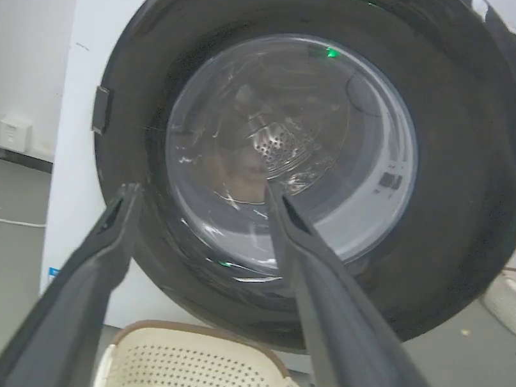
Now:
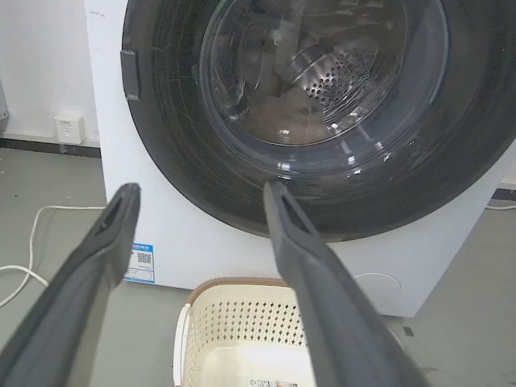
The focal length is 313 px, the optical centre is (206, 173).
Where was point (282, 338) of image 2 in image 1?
[199, 386]
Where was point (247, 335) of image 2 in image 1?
[164, 381]
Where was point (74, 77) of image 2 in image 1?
[33, 84]
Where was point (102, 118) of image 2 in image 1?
[61, 142]
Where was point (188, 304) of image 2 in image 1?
[113, 345]
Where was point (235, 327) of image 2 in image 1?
[155, 371]
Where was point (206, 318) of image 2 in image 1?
[127, 360]
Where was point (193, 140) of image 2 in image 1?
[149, 181]
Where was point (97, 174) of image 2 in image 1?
[36, 188]
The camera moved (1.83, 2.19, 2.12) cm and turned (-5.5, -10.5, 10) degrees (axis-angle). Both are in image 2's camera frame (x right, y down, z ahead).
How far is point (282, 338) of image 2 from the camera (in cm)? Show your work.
Match in image 1: (199, 386)
Lens distortion: small
With the camera's turn undone = (199, 386) rotated by (5.5, 10.5, -10) degrees = (289, 342)
Disparity in x = 289 - 282 = 7 px, too small to triangulate
Depth by eye ≈ 56.7 cm
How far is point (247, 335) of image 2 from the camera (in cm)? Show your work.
Match in image 1: (164, 381)
Lens distortion: small
With the camera's turn undone = (164, 381) rotated by (5.5, 10.5, -10) degrees = (254, 340)
Disparity in x = 254 - 247 = 7 px, too small to triangulate
Depth by eye ≈ 56.9 cm
